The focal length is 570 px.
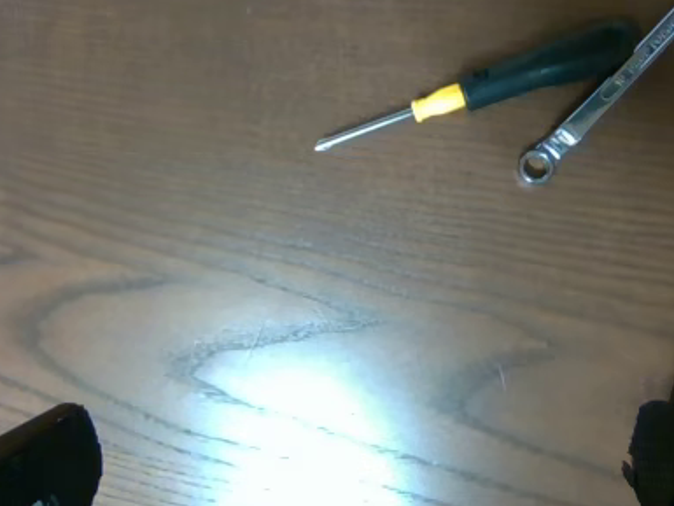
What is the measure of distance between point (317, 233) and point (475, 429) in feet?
0.401

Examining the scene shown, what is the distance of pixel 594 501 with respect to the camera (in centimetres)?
26.5

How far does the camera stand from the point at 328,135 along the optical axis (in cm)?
27.9

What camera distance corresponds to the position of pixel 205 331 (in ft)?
0.978

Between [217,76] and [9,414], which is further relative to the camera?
[9,414]

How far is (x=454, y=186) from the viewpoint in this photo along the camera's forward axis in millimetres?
269

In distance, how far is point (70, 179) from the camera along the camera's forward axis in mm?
308

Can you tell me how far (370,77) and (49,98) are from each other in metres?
0.174

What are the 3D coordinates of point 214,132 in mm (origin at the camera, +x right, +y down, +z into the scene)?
(-62, -62, 291)

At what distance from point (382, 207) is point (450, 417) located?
0.107m

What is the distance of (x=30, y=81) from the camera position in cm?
30.9

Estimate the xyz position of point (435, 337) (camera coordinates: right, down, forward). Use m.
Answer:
(0.048, 0.041, 0.275)

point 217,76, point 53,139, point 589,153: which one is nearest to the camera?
point 589,153

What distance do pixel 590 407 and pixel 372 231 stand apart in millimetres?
132

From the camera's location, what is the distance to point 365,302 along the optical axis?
0.921ft

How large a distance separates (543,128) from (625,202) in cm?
5.0

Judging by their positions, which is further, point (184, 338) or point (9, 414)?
point (9, 414)

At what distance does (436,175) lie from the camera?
270mm

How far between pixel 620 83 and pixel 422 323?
0.141 meters

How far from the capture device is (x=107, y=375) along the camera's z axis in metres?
0.311

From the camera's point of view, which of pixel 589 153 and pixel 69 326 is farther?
pixel 69 326

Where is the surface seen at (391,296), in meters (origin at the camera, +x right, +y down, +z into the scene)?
(0.027, 0.021, 0.278)

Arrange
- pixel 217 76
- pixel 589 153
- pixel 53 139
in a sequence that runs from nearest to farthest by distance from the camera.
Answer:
1. pixel 589 153
2. pixel 217 76
3. pixel 53 139
